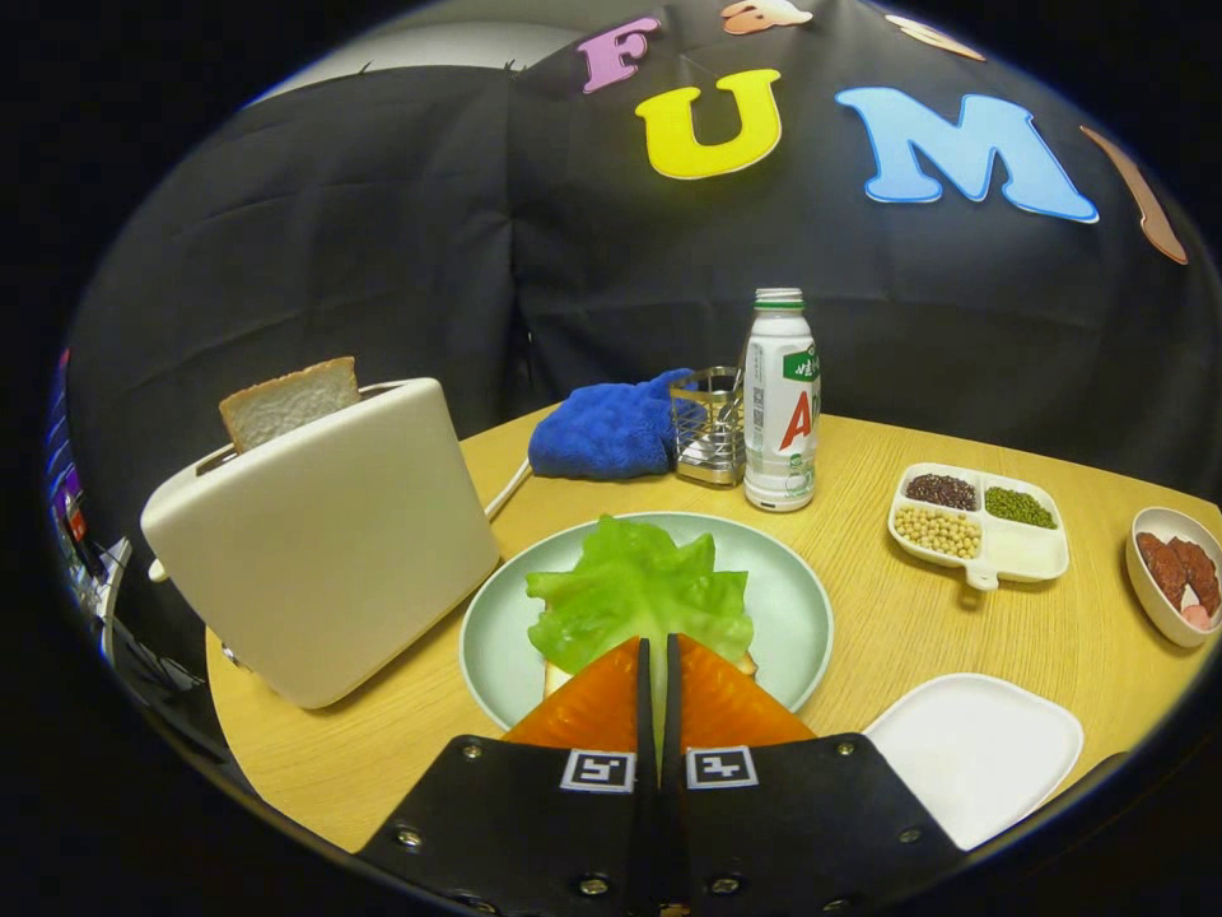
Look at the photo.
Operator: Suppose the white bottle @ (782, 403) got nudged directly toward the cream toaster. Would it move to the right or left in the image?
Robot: left
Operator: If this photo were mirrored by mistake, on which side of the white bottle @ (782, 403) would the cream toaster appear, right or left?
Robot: right
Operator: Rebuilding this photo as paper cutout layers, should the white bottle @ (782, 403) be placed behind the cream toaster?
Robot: yes
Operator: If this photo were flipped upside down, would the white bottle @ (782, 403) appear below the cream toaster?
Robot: yes
